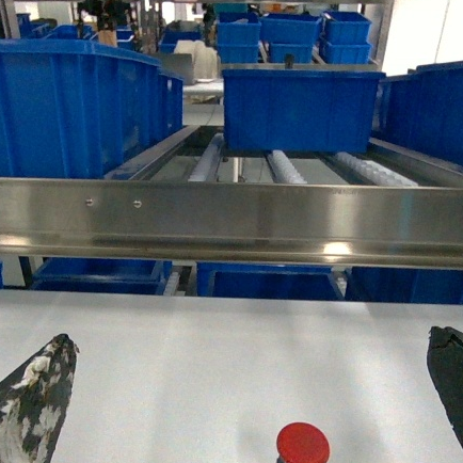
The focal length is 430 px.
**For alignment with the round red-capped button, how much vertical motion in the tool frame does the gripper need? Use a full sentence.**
Looking through the wrist camera, the vertical separation between the gripper's forward line and the round red-capped button is 21.1 centimeters down.

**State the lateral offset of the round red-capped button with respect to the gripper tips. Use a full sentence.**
The arm's lateral step to align the jaws with the round red-capped button is 5.3 centimeters right.

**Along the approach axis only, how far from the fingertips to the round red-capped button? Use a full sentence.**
For the fingertips to be even with the round red-capped button, the arm must advance 12.1 centimeters.

